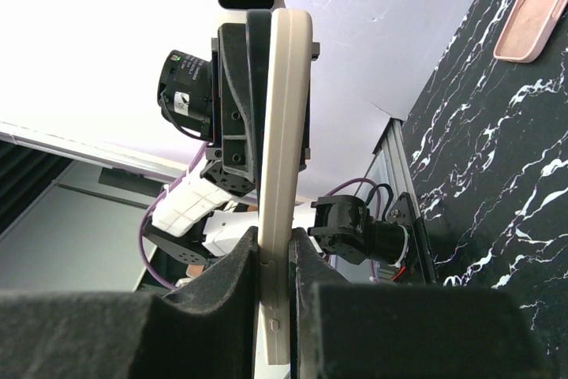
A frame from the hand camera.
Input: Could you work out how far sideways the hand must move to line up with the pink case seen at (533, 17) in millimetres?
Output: right: 275 millimetres
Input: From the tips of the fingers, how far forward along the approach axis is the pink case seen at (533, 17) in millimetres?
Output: ~301 millimetres
